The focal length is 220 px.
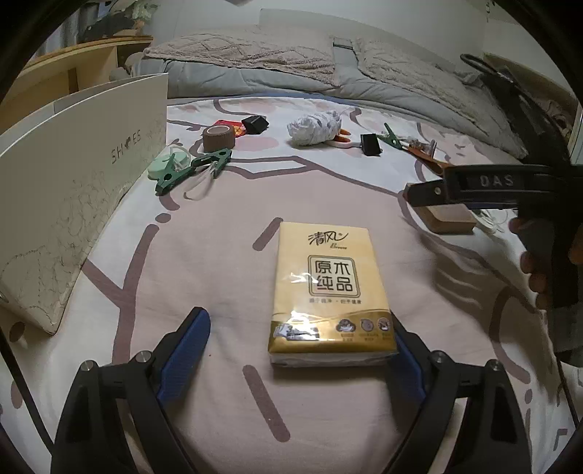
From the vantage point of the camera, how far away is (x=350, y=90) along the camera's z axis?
1.994ft

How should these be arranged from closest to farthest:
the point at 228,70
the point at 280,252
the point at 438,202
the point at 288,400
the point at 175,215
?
the point at 288,400, the point at 280,252, the point at 438,202, the point at 175,215, the point at 228,70

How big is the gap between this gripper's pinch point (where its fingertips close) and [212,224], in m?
0.080

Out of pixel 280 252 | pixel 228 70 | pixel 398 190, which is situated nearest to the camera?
pixel 280 252

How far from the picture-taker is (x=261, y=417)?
7.6cm

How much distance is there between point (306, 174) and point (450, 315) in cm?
17.6

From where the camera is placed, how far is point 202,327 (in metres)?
0.097

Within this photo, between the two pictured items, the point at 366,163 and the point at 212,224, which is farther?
the point at 366,163

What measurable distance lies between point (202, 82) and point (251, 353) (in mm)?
744

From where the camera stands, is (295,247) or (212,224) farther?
(212,224)

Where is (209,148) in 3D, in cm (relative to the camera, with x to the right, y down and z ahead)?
(-9.8, -12.5, 24.4)

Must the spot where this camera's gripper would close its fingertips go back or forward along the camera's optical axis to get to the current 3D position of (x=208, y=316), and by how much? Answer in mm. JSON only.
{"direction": "back", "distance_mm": 26}

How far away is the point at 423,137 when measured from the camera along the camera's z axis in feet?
1.278

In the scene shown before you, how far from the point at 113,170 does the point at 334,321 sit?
0.722ft

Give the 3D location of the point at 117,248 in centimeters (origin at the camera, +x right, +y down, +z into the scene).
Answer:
(-12.5, -0.1, 13.0)

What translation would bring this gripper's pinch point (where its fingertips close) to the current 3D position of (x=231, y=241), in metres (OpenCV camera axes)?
(-0.038, -0.041, 0.013)

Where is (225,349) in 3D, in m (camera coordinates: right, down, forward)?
(-0.030, 0.047, 0.096)

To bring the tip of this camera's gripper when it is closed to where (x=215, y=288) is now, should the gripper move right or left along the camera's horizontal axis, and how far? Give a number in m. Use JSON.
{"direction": "left", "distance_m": 0.041}

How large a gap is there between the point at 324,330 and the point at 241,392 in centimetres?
4.7

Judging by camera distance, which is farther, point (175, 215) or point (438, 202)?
point (175, 215)

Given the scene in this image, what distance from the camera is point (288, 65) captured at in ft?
1.807

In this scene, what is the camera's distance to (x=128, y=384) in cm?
5.2

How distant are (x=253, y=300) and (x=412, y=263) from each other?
0.110 metres

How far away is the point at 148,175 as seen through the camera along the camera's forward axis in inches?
8.21

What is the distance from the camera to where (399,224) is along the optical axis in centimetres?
17.1

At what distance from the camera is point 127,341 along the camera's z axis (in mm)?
89

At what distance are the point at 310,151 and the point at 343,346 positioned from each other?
23.6cm
